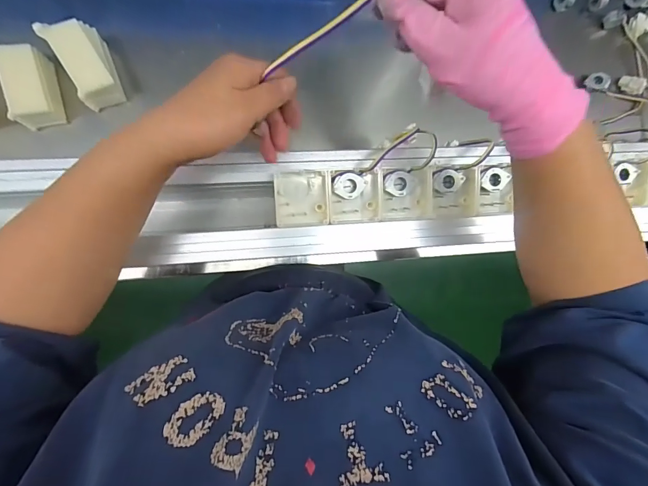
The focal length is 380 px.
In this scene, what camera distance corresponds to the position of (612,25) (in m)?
0.546

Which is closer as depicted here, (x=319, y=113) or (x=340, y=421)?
(x=340, y=421)

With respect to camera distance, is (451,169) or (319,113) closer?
(451,169)

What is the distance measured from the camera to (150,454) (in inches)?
7.11

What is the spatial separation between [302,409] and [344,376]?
0.031 m

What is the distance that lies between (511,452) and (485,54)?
219 millimetres

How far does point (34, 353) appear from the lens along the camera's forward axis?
23.0 cm

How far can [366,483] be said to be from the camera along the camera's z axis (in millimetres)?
192

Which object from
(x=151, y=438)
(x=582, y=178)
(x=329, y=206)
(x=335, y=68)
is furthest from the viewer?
(x=335, y=68)

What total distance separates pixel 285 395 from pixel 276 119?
0.211 metres

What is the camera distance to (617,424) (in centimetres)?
19.8

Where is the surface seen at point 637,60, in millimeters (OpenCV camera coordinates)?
(461, -269, 548)

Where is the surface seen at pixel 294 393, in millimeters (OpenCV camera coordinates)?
(-17, 91, 230)

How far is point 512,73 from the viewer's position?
21.3cm

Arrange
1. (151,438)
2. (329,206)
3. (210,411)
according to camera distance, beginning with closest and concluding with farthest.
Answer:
1. (151,438)
2. (210,411)
3. (329,206)

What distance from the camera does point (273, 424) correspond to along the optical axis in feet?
0.701

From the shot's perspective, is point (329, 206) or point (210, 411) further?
point (329, 206)

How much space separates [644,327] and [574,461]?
11.3cm

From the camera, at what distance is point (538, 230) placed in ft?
0.888

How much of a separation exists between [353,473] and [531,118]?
0.224 m

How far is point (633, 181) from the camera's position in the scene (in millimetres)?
407

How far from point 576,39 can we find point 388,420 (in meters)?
0.652

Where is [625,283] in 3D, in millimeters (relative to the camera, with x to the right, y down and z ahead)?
(207, 27, 254)
